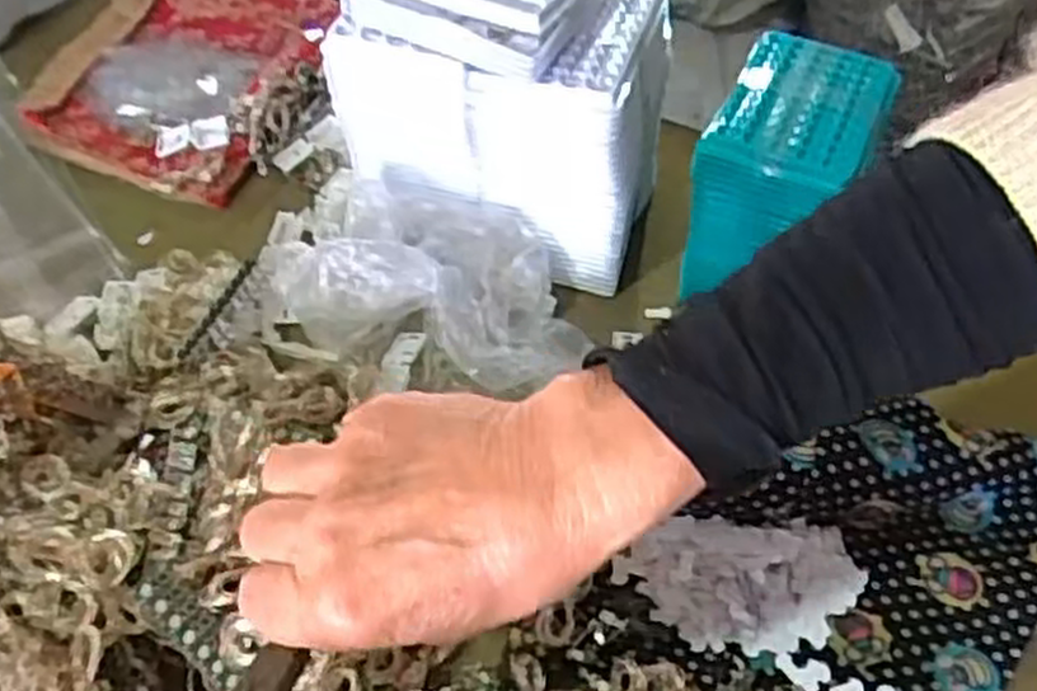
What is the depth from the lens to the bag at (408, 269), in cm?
62.6
